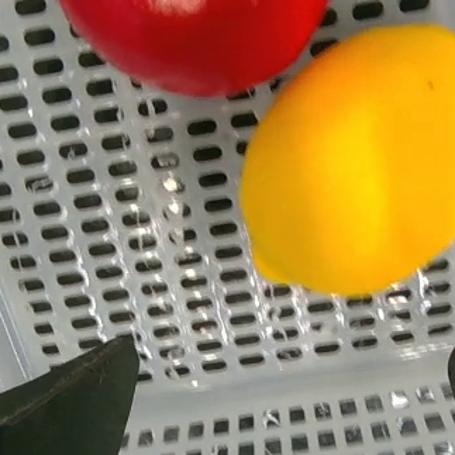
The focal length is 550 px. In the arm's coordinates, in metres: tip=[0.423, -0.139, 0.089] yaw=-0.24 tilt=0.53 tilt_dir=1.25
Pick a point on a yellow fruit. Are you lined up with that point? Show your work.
Yellow fruit: at (372, 155)
Going straight down, the gripper lands at: (287, 272)
Offset right in the image ≈ 0.020 m
Offset up in the image ≈ 0.052 m
Image right, in the arm's axes = (cos(yaw), sin(yaw)) = (cos(-0.24), sin(-0.24)) = (0.971, -0.238)
Image up, in the arm's axes = (-sin(yaw), cos(yaw)) = (0.238, 0.971)
Move = offset right × image right + offset up × image up = 0.020 × (0.971, -0.238) + 0.052 × (0.238, 0.971) = (0.032, 0.046) m
Target = tip + move = (0.423, -0.139) + (0.032, 0.046) = (0.455, -0.093) m
Length of the move = √(0.032² + 0.046²) = 0.056 m
Lined up (within 0.02 m)? 0.056 ≥ 0.02, so no
